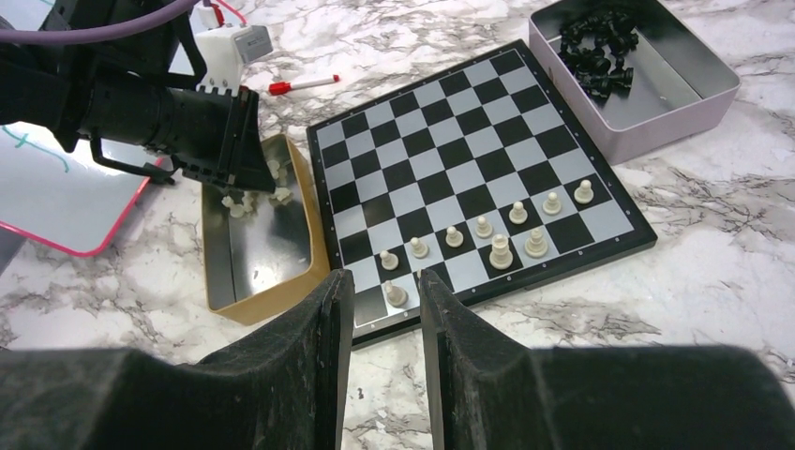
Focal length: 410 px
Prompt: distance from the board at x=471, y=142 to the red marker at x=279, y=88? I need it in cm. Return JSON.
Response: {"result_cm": 30.4}

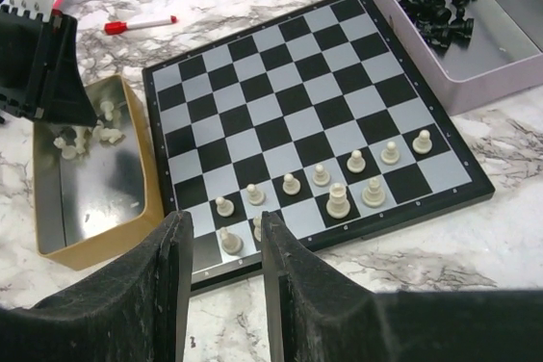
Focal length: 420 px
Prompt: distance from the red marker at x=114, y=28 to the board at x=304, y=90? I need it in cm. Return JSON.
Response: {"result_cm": 30.2}

